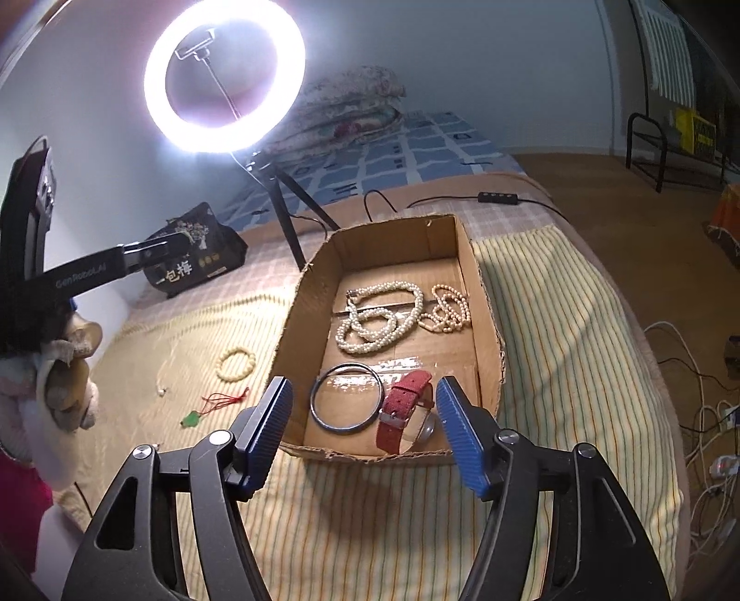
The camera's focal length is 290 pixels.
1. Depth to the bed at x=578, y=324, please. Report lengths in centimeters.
22 centimeters or so.
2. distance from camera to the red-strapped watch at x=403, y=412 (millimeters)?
About 169 millimeters.
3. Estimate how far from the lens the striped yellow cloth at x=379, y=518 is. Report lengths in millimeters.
It's roughly 174 millimeters from the lens.
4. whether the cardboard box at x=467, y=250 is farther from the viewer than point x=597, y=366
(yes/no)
Yes
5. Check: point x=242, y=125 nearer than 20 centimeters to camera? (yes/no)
No
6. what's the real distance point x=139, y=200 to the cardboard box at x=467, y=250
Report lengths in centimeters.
It's about 90 centimeters.
